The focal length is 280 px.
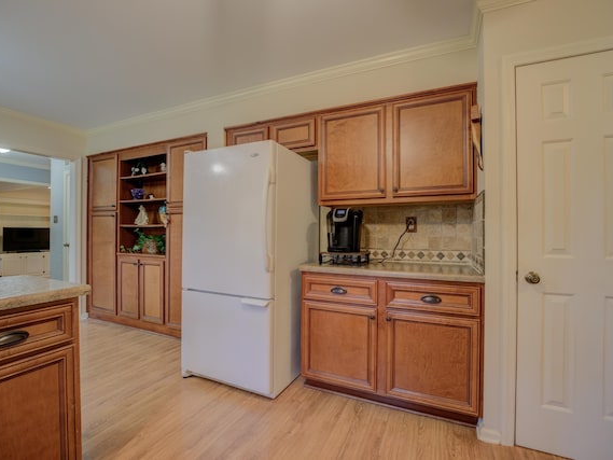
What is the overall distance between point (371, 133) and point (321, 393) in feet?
6.28

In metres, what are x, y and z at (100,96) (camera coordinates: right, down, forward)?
(-2.05, -1.34, 2.91)

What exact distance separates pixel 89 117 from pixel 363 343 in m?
3.98

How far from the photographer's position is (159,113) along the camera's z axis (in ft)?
10.8

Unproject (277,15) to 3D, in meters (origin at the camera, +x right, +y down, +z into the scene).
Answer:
(-0.17, -1.34, 1.75)

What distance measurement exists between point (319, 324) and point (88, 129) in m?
4.05

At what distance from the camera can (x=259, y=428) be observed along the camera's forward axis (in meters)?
1.64

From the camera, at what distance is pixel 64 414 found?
118 centimetres

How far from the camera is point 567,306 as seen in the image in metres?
1.33

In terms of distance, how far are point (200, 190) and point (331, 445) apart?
1.84m

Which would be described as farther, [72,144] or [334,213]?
[72,144]

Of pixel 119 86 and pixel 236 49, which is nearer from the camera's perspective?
pixel 236 49

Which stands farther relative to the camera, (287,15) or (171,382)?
(171,382)

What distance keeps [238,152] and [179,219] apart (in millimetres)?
1424

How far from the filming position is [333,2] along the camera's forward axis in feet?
5.38

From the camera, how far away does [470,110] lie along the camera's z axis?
5.71ft

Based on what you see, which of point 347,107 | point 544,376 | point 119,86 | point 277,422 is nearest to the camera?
point 544,376

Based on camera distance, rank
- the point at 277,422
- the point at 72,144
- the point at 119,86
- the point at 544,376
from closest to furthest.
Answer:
1. the point at 544,376
2. the point at 277,422
3. the point at 119,86
4. the point at 72,144

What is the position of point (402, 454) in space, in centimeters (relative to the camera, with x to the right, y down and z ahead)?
(50, 116, 140)

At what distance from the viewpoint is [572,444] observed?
1325 millimetres

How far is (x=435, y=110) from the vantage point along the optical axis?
183 cm

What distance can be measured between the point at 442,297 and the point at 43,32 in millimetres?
3127

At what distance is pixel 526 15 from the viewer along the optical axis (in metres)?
1.42
